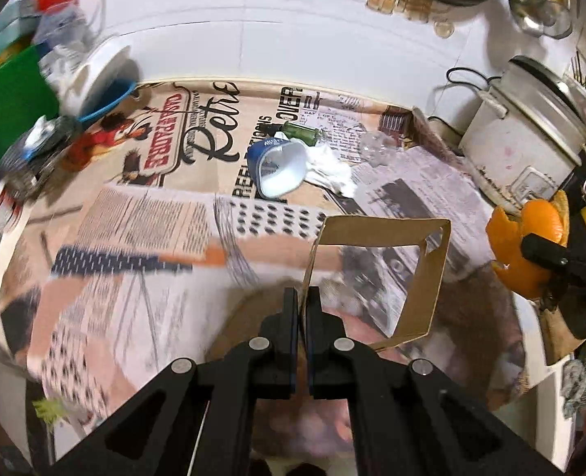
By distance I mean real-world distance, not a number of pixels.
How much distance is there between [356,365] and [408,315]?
10.1 centimetres

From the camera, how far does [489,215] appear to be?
1.168 feet

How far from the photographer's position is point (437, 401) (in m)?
0.049

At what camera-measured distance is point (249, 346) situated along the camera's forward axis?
0.264ft

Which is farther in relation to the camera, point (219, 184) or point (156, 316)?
point (219, 184)

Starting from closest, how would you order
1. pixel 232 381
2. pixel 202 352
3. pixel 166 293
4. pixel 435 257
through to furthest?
1. pixel 232 381
2. pixel 435 257
3. pixel 202 352
4. pixel 166 293

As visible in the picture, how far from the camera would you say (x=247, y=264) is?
0.813 feet

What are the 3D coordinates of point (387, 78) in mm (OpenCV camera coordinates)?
(187, -319, 403)

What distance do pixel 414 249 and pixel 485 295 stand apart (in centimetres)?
12.9

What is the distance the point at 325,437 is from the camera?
163 mm

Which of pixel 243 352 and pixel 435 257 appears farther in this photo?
pixel 435 257

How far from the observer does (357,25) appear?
0.319m

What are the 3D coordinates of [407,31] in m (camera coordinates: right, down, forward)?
(0.208, -0.384, 0.310)

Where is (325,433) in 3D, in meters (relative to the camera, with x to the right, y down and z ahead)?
(0.026, 0.168, 0.165)

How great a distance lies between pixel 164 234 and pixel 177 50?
15.46 inches

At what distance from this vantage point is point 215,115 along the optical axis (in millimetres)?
397

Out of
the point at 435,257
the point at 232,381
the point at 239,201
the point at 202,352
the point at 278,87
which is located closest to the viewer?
the point at 232,381

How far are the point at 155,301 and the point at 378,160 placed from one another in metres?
0.370

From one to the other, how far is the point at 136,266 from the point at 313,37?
0.458 metres

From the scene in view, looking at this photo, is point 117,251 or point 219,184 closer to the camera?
point 117,251

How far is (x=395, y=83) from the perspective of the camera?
408mm

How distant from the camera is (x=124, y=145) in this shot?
13.01 inches

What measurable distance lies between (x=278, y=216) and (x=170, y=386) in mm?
239
